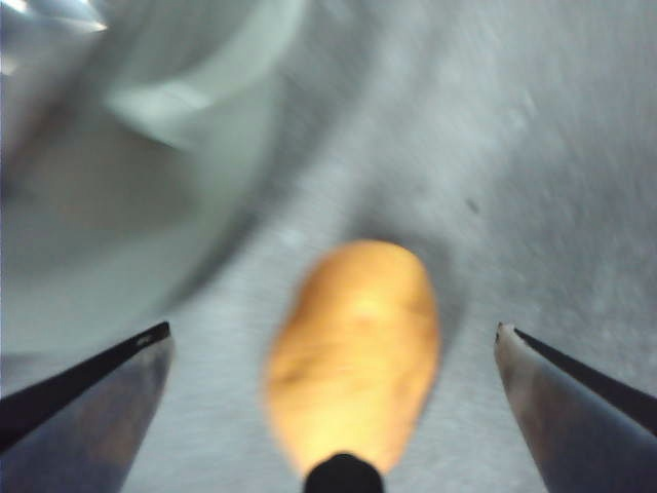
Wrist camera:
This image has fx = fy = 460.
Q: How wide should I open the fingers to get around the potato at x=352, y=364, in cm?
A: 6.1
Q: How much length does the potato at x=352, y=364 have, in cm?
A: 8.6
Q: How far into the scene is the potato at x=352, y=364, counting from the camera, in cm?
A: 16.1
